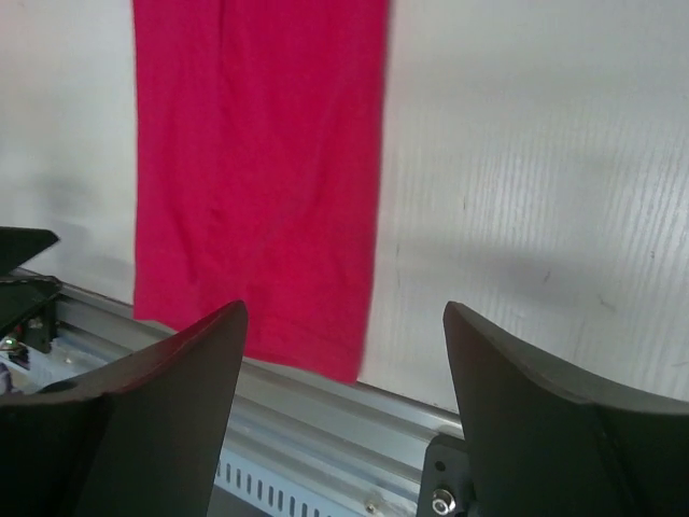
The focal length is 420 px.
- Give the depth of the shirt at (258, 172) relative to the camera.
- 289mm, roughly.
- Check whether the distance from the camera to the spot at pixel (337, 379) is below 480mm. (Y/N)
- Y
- Work out how far the spot at pixel (575, 64) is from the camera's viewpoint.
- I'd estimate 206mm.
- Compute the depth of the spot at pixel (241, 155) in camera coordinates.
- 295mm.
- How far would I have to move to get from the shirt at (258, 172) to the spot at pixel (337, 379) in a straight line?
- approx 152mm
- Compared with the spot at pixel (580, 121), is the spot at pixel (95, 498) farther from the camera? (Y/N)
- N
- I'd like to know which is nearer the camera: the spot at pixel (519, 37) or the spot at pixel (157, 169).
- The spot at pixel (519, 37), I think.
